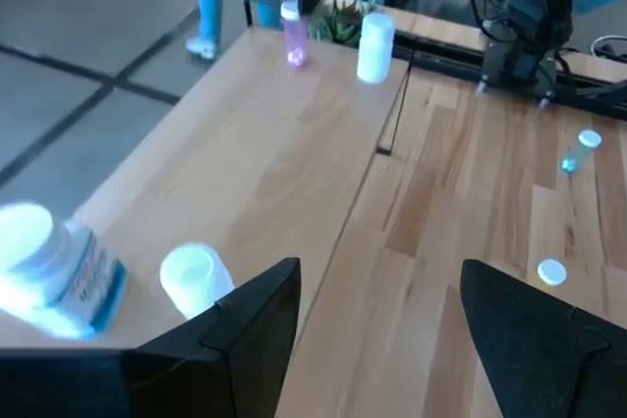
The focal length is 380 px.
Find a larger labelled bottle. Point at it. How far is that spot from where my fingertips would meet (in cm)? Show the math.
Where the fingertips would meet: at (389, 278), depth ~ 11.0 cm
Larger labelled bottle: at (44, 273), depth ~ 18.4 cm
Forward = object depth - fingertip depth = 18.4 - 11.0 = 7.4 cm
Right of the fingertips ~ -16.3 cm
Down from the fingertips ~ 1.1 cm
Straight-line distance = sqrt(forward**2 + right**2 + down**2) = sqrt(7.4**2 + (-16.3)**2 + 1.1**2) = 17.9 cm
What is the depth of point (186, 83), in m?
1.904
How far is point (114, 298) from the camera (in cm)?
23.5
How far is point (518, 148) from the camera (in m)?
0.568
